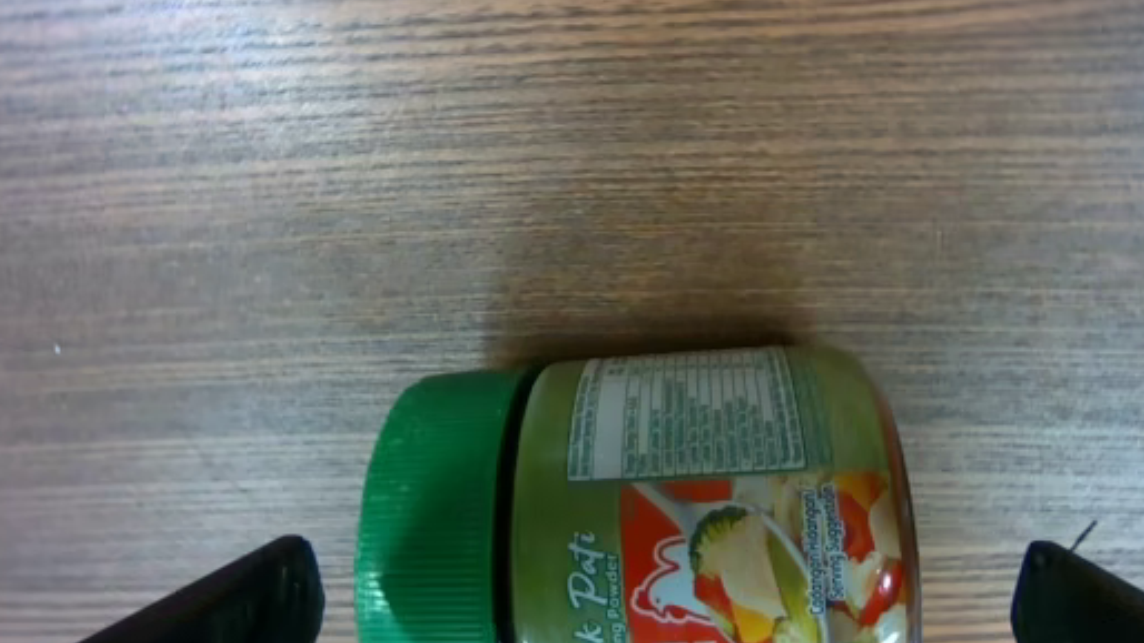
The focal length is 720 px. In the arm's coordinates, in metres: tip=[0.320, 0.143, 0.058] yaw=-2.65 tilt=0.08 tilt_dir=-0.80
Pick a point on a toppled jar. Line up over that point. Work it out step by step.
Toppled jar: pixel (637, 541)
Going straight down, the gripper lands at: (666, 553)
Error right in the image ≈ -0.004 m
Error up in the image ≈ 0.000 m
Image right, in the arm's axes = (cos(yaw), sin(yaw)) = (cos(-2.65), sin(-2.65)) = (-0.882, -0.472)
Image up, in the arm's axes = (-sin(yaw), cos(yaw)) = (0.472, -0.882)
Move = error right × image right + error up × image up = -0.004 × (-0.882, -0.472) + 0.000 × (0.472, -0.882) = (0.004, 0.002) m
Goal = tip + move = (0.320, 0.143) + (0.004, 0.002) = (0.324, 0.145) m
Length of the move = √(0.004² + 0.002²) = 0.004 m
Lined up to begin with (within 0.02 m)? 0.004 < 0.02, so yes
